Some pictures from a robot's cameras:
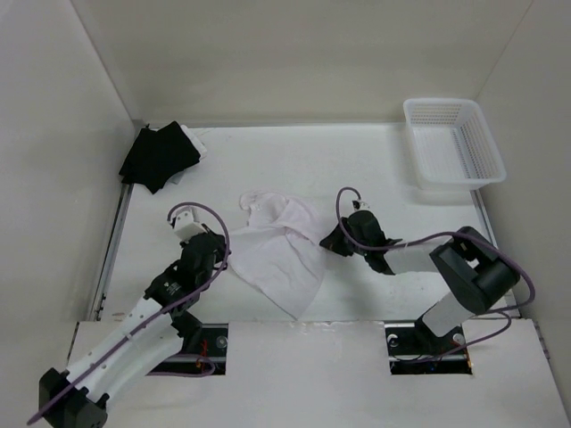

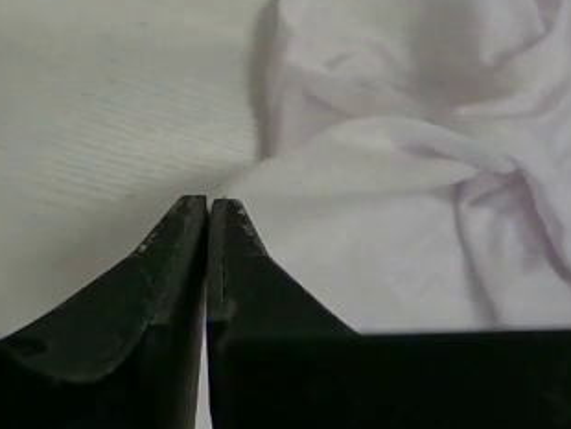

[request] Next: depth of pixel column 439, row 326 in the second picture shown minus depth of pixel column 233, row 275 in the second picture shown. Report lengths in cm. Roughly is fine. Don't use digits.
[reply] twenty-three centimetres
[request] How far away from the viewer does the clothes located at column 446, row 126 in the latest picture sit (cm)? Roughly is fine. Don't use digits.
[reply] thirty-four centimetres
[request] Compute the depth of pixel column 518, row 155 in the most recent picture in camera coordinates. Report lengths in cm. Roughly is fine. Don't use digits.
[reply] thirty-six centimetres
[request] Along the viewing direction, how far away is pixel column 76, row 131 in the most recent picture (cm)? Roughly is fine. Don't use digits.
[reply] twenty-five centimetres
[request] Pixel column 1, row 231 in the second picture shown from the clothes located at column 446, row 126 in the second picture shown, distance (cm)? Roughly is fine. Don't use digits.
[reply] twenty centimetres
